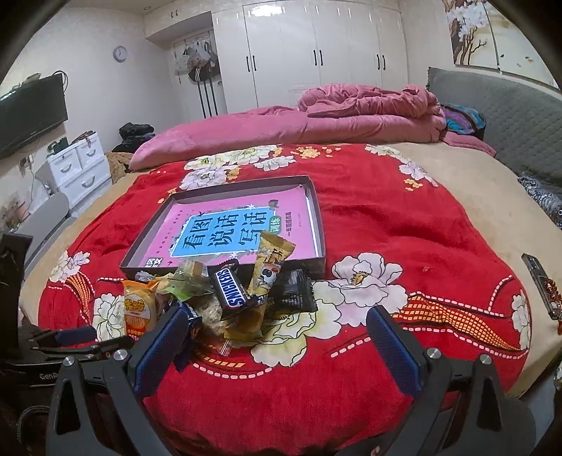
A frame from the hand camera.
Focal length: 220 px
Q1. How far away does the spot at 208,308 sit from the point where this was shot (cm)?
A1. Depth: 21.2 cm.

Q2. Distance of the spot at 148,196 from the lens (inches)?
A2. It's 20.0 in away.

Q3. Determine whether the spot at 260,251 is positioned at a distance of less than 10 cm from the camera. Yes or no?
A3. No.

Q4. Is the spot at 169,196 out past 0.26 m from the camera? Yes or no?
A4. Yes.

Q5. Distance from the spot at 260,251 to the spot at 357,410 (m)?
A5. Around 0.179 m.

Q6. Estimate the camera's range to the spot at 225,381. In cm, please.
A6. 16.8 cm from the camera.

